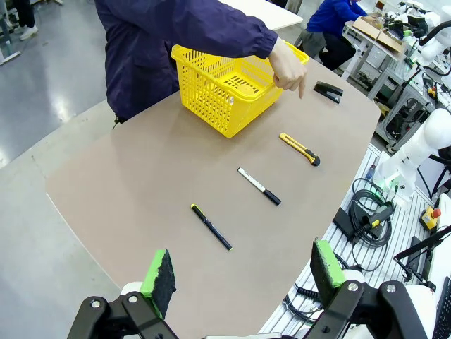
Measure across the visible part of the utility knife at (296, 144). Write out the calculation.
True size ≈ 14.7 cm
Edges: (281, 132), (319, 164)
Apparent size = √((319 - 281)² + (164 - 132)²) = 50 px
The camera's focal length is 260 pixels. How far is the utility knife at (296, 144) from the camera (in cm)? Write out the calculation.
Depth = focal length · true size / apparent size = 260 · 14.7 / 50 = 76.4 cm
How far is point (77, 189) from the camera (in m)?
0.533
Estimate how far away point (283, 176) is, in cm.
67.3
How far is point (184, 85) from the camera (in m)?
0.644
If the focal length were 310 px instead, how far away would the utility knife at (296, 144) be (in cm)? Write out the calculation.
Depth = focal length · true size / apparent size = 310 · 14.7 / 50 = 91.1 cm
